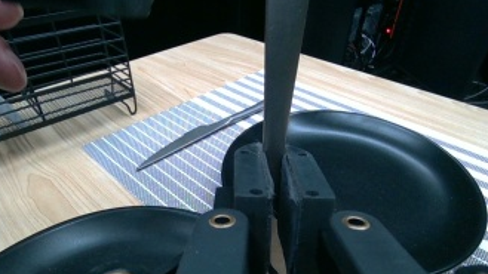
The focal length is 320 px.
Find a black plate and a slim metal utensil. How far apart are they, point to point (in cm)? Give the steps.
Black plate: pixel (398, 179), depth ≈ 29.3 cm
Slim metal utensil: pixel (282, 48), depth ≈ 7.3 cm
Offset in the image plane ≈ 13.8 cm
Depth offset = 29.3 - 7.3 = 22.0 cm
Total distance = √(offset in the image plane² + depth offset²) = √(13.8² + 22.0²) = 26.0 cm
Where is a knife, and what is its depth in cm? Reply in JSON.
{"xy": [203, 131], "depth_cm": 37.1}
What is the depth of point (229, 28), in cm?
145.6
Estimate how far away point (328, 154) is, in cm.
32.3
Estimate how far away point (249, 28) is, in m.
1.479
